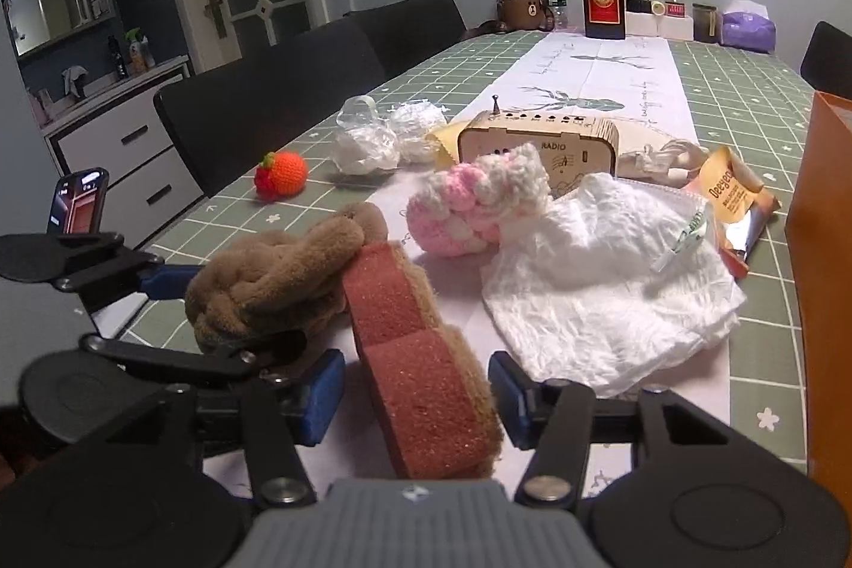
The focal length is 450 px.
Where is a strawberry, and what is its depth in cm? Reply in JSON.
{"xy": [282, 174], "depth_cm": 40.1}
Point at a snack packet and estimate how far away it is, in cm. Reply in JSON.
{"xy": [735, 204], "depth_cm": 24.7}
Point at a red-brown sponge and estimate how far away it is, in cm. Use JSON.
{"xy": [418, 360], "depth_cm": 14.3}
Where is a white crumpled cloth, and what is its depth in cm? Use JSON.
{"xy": [603, 282], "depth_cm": 22.8}
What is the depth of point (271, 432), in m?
0.071
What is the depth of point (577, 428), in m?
0.077
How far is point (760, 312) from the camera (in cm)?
21.3
